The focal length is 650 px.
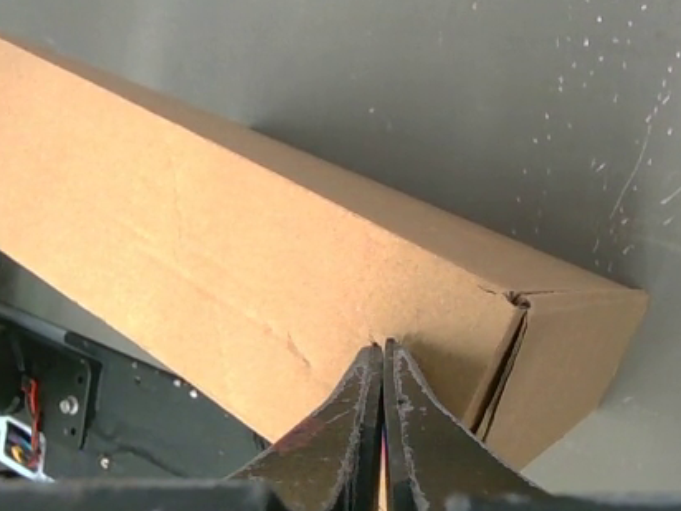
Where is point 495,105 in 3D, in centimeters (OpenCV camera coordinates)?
(7.9, -7.7, 32.7)

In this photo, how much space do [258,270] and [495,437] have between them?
0.236 ft

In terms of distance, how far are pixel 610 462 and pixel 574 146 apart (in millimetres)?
151

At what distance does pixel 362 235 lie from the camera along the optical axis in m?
0.156

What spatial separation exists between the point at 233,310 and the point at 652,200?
20.7 cm

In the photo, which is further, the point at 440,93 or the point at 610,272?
the point at 440,93

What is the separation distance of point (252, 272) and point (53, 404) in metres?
0.409

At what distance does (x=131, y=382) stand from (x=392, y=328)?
0.373 metres

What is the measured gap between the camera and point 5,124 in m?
0.224

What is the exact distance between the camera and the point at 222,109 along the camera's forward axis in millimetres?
432

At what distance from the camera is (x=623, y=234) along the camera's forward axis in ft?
0.950

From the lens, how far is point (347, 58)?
378mm

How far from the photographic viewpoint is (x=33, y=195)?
21.1cm

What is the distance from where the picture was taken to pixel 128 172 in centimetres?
19.6

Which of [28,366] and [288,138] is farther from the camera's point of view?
[28,366]

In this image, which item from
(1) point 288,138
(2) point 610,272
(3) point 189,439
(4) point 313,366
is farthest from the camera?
(3) point 189,439

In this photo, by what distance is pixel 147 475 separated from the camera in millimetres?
458

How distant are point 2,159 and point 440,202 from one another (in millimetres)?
204

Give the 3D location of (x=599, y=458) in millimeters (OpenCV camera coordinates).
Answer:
(122, 96, 293)

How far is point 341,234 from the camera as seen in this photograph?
0.523 feet

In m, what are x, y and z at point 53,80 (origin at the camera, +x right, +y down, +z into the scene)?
(-0.093, -0.057, 0.220)

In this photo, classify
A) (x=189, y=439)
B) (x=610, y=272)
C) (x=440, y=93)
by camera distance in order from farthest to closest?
(x=189, y=439) → (x=440, y=93) → (x=610, y=272)
